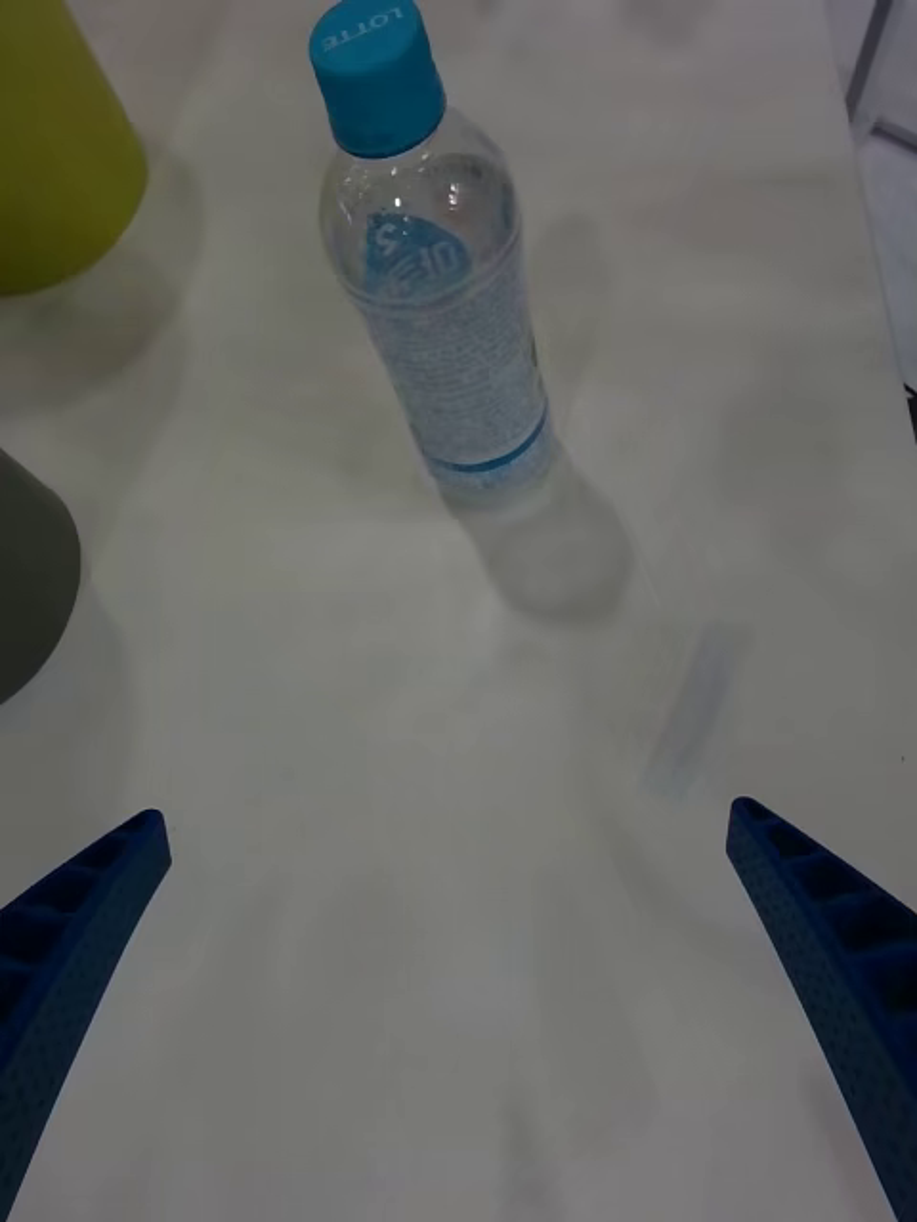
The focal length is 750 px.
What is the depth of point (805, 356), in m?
0.362
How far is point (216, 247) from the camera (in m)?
0.463
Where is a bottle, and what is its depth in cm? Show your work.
Location: (440, 308)
Opposite edges: (332, 262), (521, 234)
Apparent span = sqrt((521 - 332)**2 + (262 - 234)**2) = 191 px
True span ~ 6.1 cm
Distance from the camera = focal length * true span / apparent span = 750 * 6.1 / 191 = 24.0 cm
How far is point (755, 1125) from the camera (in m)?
0.273
